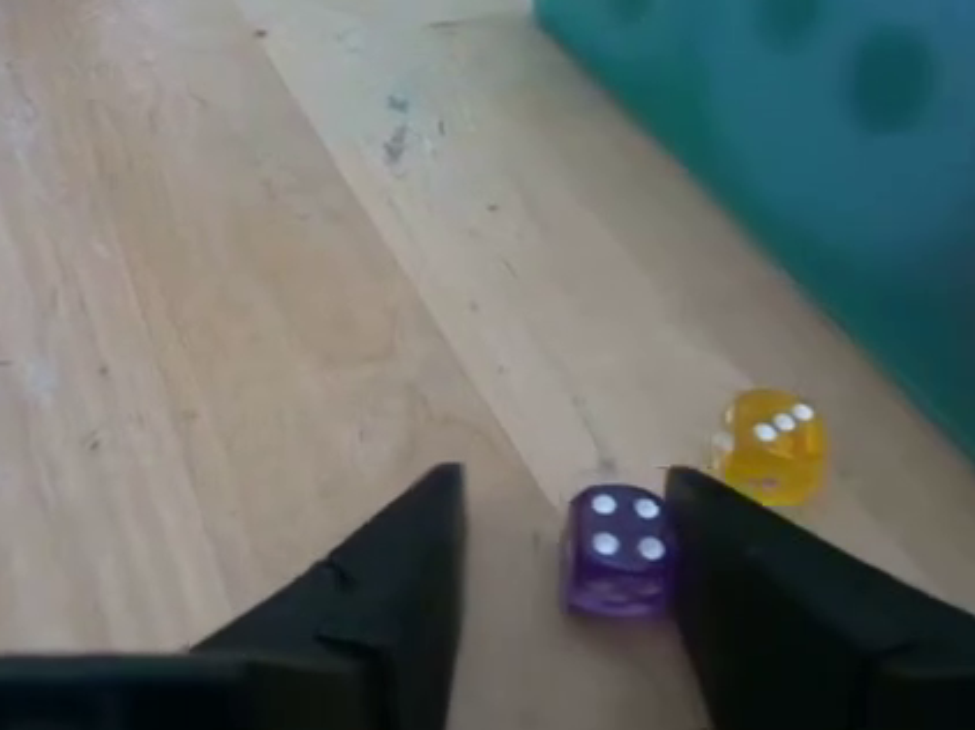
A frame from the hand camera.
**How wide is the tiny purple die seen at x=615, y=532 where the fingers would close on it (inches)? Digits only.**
0.5

